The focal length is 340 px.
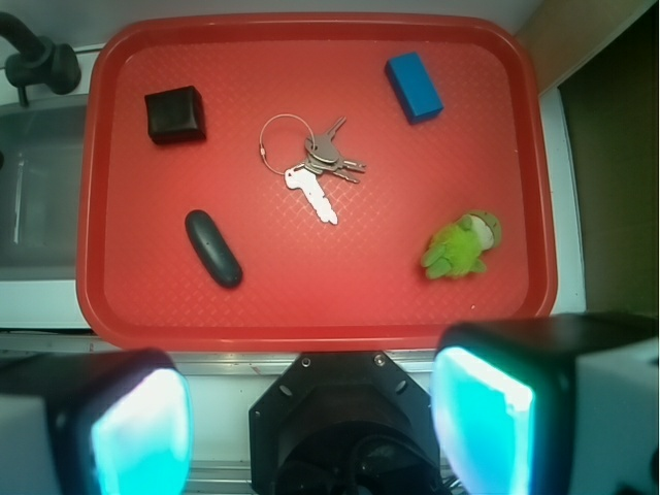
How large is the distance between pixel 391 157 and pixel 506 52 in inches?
5.81

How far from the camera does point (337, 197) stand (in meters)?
0.285

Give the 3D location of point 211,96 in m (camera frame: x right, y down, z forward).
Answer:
(-0.088, -0.136, 0.291)

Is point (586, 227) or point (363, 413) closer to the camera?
point (363, 413)

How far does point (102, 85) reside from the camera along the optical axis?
0.284 metres

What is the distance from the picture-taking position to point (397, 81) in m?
0.283

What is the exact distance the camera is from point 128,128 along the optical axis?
0.288 meters

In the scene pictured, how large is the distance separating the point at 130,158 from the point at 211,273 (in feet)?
0.416

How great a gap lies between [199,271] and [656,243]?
34.7cm

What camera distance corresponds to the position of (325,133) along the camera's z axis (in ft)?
0.925

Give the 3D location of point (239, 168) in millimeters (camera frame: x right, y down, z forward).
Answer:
(-62, -71, 286)

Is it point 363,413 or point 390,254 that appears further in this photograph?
point 390,254

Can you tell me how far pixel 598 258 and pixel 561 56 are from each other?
0.560 ft

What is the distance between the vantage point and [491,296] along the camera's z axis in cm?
28.0

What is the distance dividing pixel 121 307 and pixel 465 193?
304 mm

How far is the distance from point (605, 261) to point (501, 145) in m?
0.130

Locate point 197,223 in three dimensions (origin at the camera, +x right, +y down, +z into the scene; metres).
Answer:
(-0.091, -0.023, 0.266)

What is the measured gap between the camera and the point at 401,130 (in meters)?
0.290

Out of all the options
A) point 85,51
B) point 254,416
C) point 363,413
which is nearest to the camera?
point 363,413

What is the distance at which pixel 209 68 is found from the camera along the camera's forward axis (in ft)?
0.961

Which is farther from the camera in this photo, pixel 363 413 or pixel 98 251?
pixel 98 251

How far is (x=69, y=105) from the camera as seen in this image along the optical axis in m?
0.291

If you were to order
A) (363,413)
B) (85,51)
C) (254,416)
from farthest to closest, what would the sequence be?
(85,51), (254,416), (363,413)
